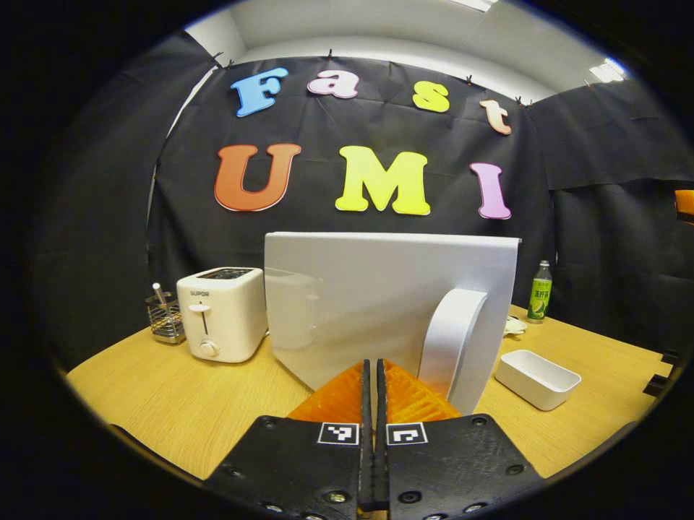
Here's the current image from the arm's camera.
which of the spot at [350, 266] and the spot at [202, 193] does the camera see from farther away The spot at [202, 193].
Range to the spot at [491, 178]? Approx. 31.2 inches.
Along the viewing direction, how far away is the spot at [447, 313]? Approx. 4.5 inches.
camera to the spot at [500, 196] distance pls Approx. 31.3 inches.
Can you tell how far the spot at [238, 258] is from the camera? Approx. 29.2 inches.
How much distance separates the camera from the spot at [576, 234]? Approx. 27.2 inches.
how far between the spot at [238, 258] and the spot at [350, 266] Approx. 26.5 inches.
